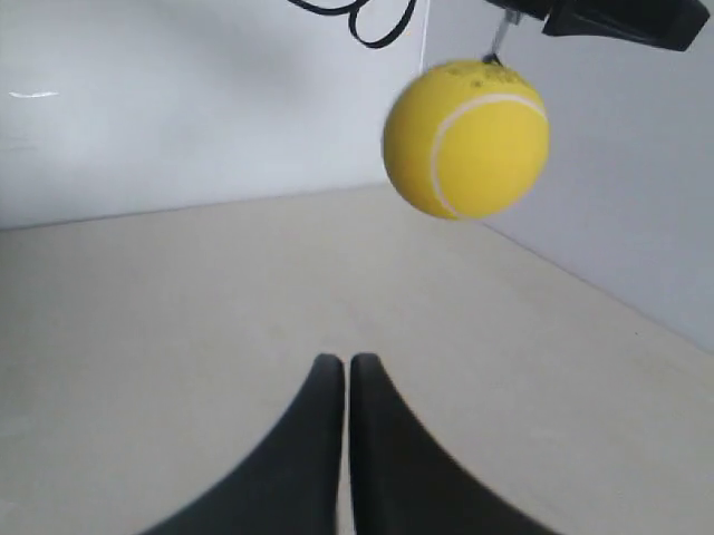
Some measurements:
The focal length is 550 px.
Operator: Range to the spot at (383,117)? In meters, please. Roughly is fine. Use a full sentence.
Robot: From where the picture was taken, the spot at (383,117) is about 0.93 meters away.
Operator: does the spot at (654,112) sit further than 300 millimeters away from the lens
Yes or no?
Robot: Yes
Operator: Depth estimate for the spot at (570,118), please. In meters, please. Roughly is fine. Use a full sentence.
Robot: The spot at (570,118) is at a depth of 0.68 meters.
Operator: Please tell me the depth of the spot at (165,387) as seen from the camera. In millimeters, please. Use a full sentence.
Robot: The spot at (165,387) lies at roughly 460 millimeters from the camera.
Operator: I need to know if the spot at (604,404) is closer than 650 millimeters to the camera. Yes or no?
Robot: Yes
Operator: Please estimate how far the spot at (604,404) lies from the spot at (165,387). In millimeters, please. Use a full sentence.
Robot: The direct distance between the spot at (604,404) and the spot at (165,387) works out to 370 millimeters.
